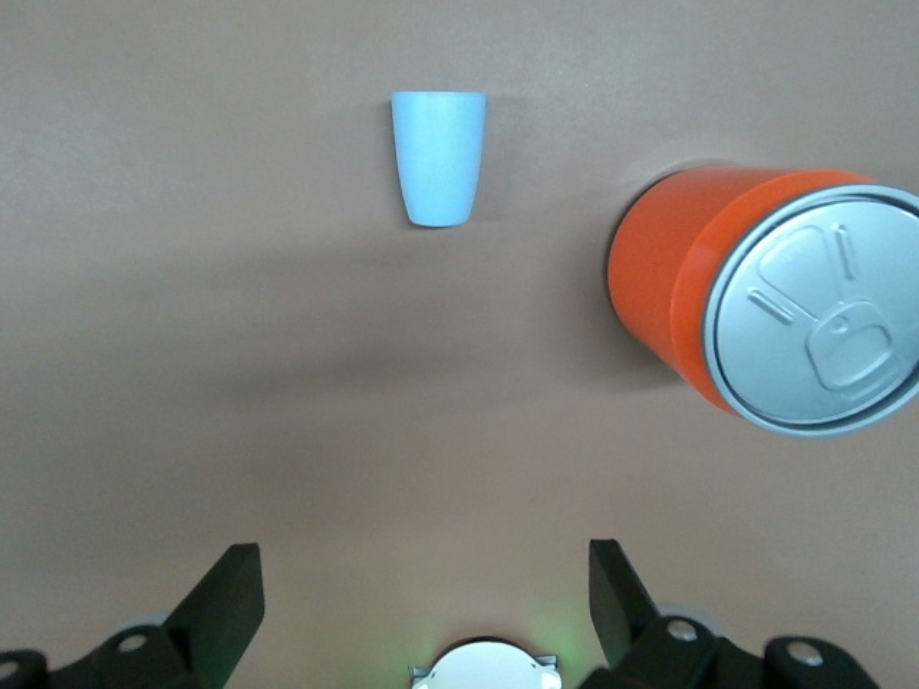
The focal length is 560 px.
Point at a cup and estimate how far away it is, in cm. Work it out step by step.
Location: (438, 125)
Endpoints: (439, 92), (439, 226)
Size in pixels = 226 - 92 = 134 px
True size: about 10.6 cm
Distance from the camera = focal length * true size / size in pixels = 560 * 10.6 / 134 = 44.3 cm
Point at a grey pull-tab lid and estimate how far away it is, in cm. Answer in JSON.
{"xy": [812, 316], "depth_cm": 34.5}
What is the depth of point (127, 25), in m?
0.468
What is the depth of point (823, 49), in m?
0.479
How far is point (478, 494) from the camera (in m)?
0.617
